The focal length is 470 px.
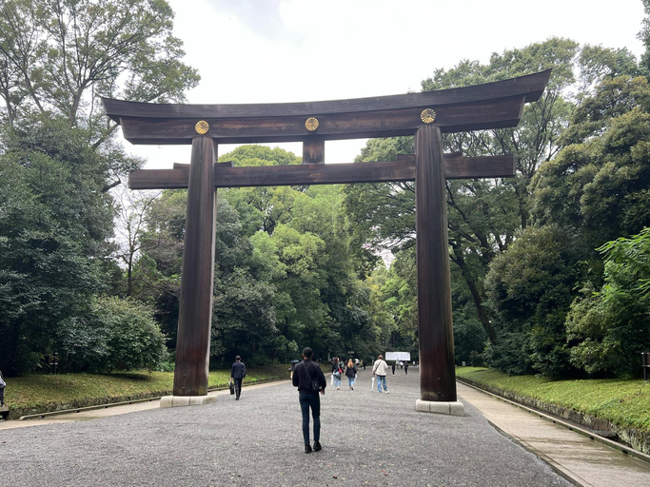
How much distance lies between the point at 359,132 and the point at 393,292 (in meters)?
55.3

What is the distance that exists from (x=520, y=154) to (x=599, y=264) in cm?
1129

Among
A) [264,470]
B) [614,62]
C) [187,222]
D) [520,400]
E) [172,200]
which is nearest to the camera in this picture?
[264,470]

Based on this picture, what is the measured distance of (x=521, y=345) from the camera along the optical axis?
74.6 ft

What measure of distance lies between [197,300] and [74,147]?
36.7 ft

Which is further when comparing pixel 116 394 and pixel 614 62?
pixel 614 62

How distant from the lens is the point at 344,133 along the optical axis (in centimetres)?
1378

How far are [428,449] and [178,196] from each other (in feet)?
92.8

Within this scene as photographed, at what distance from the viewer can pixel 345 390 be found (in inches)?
840

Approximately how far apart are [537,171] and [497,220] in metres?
5.23

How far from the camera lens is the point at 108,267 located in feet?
78.0

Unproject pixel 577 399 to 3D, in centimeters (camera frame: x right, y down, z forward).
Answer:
(734, 453, 1353)

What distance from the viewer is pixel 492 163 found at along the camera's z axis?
12.9m

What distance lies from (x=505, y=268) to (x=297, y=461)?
62.8ft

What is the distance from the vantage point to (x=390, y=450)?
6.99 meters

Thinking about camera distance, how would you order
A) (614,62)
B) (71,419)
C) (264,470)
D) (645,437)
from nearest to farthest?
1. (264,470)
2. (645,437)
3. (71,419)
4. (614,62)

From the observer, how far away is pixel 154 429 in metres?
8.56

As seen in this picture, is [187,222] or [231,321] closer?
[187,222]

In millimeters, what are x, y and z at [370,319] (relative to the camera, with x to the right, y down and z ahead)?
(5167, 8543, 52736)

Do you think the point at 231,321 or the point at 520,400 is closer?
the point at 520,400

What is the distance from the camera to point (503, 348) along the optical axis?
82.6 feet

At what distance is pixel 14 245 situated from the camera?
14.2 metres

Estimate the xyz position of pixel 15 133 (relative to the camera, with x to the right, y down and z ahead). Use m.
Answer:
(-12.80, -4.55, 19.46)
